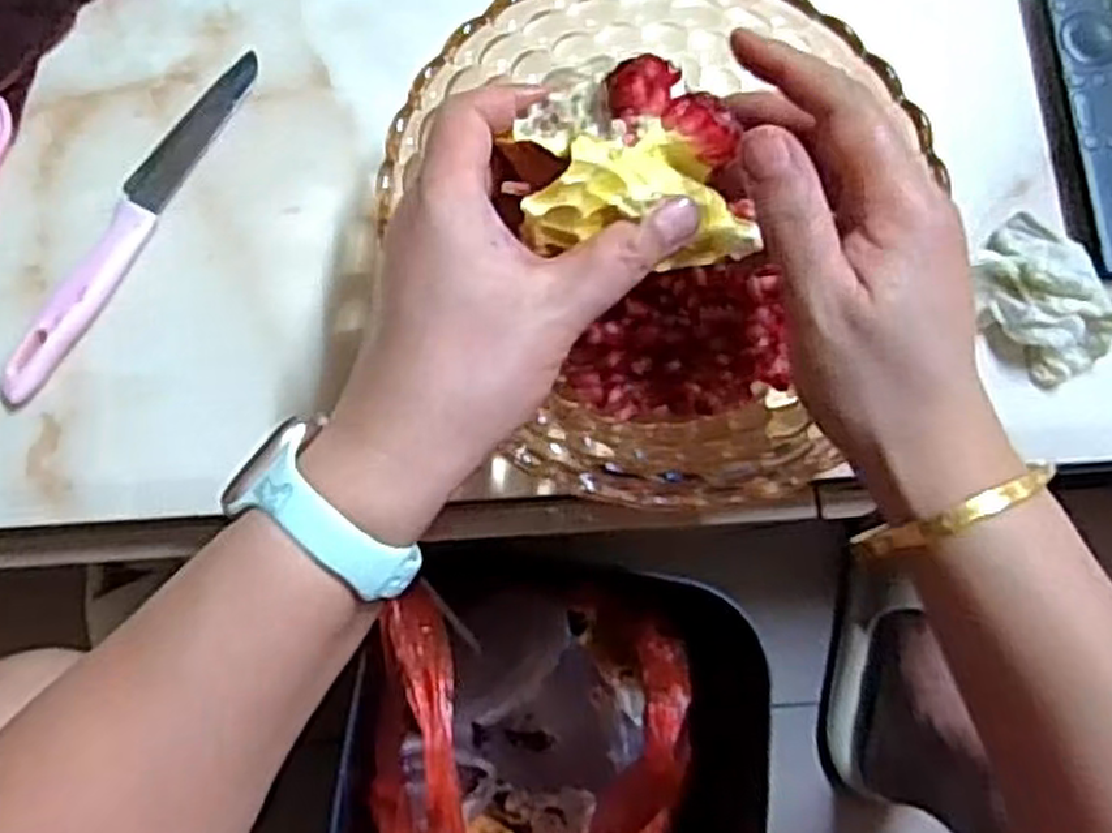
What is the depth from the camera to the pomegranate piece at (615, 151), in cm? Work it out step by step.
Edge pixels: (499, 146), (738, 146)
Actual size across the view ≈ 8.3 cm
Size in pixels = 738 - 499 = 239 px
Focal length ≈ 1020 px
Depth = focal length × actual size / size in pixels = 1020 × 8.3 / 239 = 35.4 cm
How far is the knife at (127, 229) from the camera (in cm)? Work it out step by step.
Edge pixels: (248, 51), (8, 410)
Actual size across the view ≈ 20.1 cm
Size in pixels = √((248 - 8)² + (410 - 51)²) = 432 px
Depth = focal length × actual size / size in pixels = 1020 × 20.1 / 432 = 47.5 cm
